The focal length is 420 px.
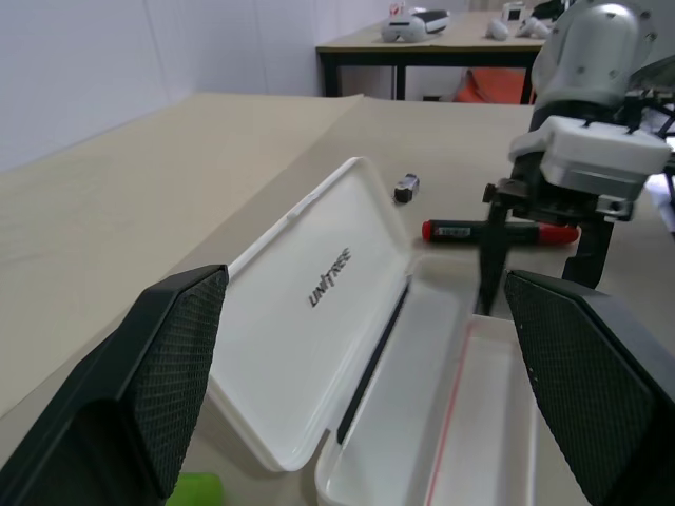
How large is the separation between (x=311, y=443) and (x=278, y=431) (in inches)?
0.73

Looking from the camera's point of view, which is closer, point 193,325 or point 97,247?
point 193,325

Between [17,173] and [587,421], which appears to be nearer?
[587,421]

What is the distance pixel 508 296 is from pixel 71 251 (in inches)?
15.58

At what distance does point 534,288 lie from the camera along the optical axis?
89mm

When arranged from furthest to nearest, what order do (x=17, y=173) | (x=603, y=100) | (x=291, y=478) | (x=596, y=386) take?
(x=17, y=173) > (x=603, y=100) > (x=291, y=478) > (x=596, y=386)

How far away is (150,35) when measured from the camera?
70.9 cm

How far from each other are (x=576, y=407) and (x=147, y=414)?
71mm

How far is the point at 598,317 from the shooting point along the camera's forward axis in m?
0.069

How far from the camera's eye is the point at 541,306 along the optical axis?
85 millimetres

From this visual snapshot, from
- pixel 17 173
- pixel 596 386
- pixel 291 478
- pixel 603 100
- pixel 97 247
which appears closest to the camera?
pixel 596 386

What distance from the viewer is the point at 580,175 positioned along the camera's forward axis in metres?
0.200

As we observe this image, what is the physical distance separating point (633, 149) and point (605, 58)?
0.090 metres

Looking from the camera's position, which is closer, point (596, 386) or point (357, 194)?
point (596, 386)

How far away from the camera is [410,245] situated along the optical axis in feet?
1.106

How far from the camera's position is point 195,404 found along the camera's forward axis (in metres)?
0.079

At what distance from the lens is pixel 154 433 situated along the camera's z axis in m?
0.063

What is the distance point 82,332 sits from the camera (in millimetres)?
283

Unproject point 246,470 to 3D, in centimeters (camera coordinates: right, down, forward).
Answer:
(-4.1, 9.9, 18.9)

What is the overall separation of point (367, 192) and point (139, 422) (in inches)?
9.91

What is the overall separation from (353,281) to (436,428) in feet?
0.325

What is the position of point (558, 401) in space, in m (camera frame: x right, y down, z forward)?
(0.041, 0.027, 0.077)

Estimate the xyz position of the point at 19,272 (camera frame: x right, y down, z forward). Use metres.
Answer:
(-0.271, 0.016, 0.351)
